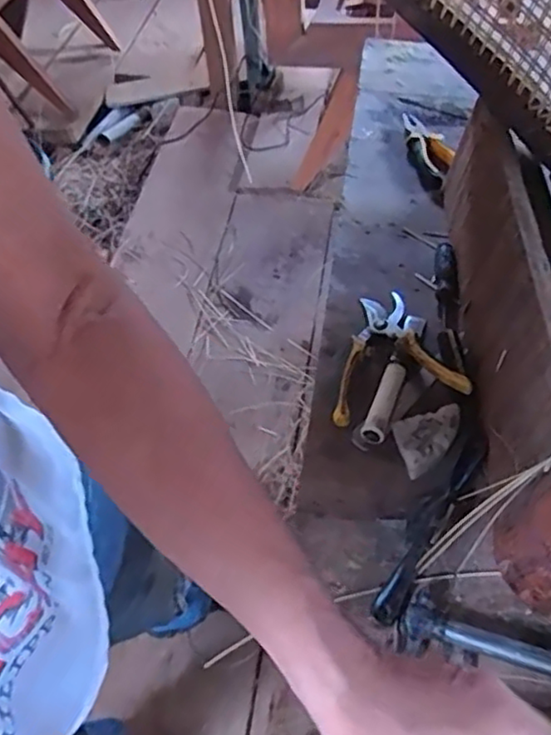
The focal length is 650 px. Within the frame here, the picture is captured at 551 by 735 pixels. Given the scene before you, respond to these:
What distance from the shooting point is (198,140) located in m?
2.260

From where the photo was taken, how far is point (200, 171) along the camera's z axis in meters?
2.195

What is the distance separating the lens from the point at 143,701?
117.9cm

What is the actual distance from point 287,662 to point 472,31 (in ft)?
2.303

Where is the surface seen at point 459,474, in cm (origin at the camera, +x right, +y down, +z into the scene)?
(17.3, 10.0, 58.3)

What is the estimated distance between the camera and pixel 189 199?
7.034 feet

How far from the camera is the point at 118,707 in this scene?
3.851ft

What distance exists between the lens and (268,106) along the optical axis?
7.427 ft

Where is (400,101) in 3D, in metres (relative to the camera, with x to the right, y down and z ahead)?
(0.198, -0.412, 1.008)

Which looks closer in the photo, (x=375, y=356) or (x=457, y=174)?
(x=375, y=356)

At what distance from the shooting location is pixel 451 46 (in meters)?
0.752

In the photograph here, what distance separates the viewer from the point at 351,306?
2.451ft

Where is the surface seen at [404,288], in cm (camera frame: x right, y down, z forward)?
(15.6, -9.3, 76.5)

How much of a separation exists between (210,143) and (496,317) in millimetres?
1799

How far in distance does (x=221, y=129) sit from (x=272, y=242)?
658mm

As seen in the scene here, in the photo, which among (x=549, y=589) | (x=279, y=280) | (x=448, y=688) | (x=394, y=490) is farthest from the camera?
(x=279, y=280)

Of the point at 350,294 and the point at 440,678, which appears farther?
the point at 350,294

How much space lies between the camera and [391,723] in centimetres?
28.3

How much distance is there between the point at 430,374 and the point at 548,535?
14.57 inches

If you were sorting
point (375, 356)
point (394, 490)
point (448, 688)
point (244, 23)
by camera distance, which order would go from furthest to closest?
1. point (244, 23)
2. point (375, 356)
3. point (394, 490)
4. point (448, 688)

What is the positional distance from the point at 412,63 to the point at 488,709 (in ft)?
3.351

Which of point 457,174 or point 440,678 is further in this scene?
point 457,174

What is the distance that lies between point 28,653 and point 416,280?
55.8cm
